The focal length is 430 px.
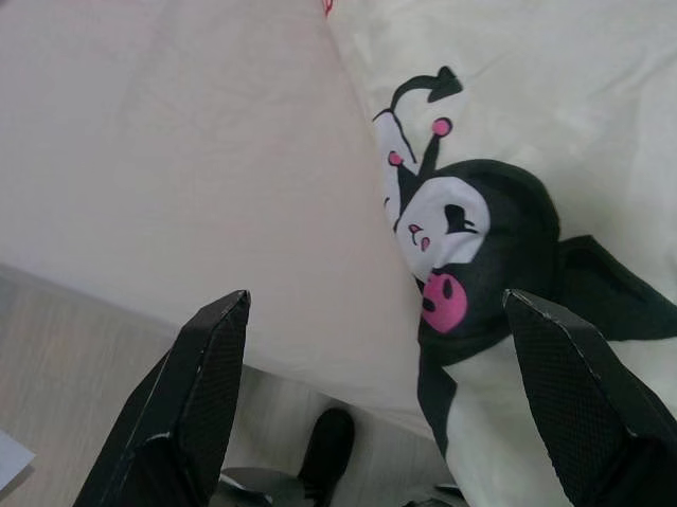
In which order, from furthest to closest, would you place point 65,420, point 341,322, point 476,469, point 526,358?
point 65,420, point 341,322, point 476,469, point 526,358

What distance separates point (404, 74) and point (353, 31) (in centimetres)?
8.7

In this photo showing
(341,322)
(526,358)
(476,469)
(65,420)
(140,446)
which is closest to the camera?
(140,446)

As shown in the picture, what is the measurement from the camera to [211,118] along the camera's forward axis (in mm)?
385

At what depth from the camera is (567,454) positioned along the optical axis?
3.24 inches

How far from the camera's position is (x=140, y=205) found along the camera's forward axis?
1.262ft

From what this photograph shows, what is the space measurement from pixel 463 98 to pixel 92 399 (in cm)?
98.5

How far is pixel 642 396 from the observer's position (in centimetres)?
7.2

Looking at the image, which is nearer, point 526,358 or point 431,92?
point 526,358

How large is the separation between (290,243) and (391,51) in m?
0.158

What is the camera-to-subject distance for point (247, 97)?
0.380m

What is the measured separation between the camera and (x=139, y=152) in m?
0.397

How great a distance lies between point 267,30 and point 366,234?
21.9cm

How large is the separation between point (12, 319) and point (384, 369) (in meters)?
1.089

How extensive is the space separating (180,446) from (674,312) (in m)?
0.183

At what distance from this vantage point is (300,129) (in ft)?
1.178

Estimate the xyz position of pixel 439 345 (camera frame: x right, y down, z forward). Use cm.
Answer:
(5.5, 5.0, 23.3)

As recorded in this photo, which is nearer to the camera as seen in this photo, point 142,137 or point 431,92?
point 431,92

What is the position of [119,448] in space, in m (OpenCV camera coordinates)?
(-0.033, 0.030, 0.065)

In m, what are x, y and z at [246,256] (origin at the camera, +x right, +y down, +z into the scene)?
(-0.075, 0.002, 0.348)

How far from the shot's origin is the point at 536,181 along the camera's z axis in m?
0.201

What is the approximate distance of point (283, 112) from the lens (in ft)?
1.203

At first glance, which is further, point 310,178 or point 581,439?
point 310,178
